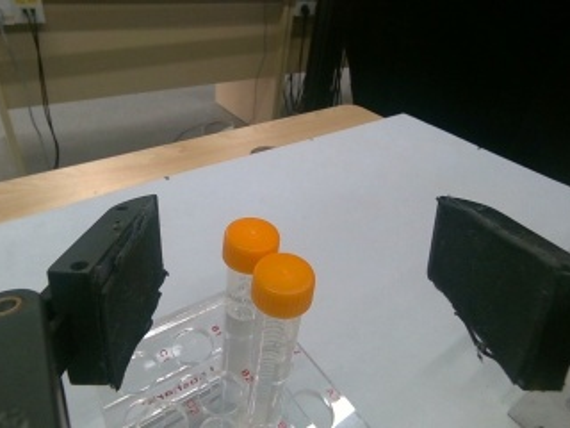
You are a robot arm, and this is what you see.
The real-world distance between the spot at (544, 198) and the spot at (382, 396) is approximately 34.1 centimetres.
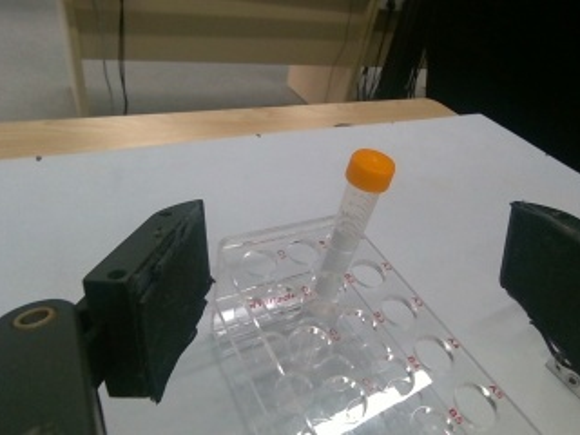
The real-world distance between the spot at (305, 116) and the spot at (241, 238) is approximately 36.9 centimetres.
